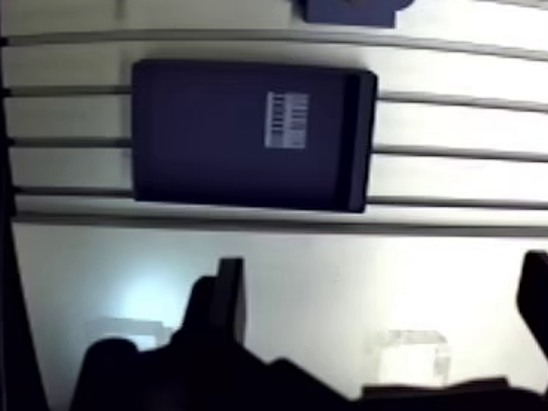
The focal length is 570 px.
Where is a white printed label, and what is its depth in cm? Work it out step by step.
Location: (286, 127)
Edges: (286, 93), (286, 148)
Size in the image = 148 - 93 = 55 px
Real size ≈ 5.0 cm
Depth = focal length × real size / size in the image = 570 × 5.0 / 55 = 51.8 cm
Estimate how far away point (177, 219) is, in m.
0.540
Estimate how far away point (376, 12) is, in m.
0.455
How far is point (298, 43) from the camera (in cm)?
49.0
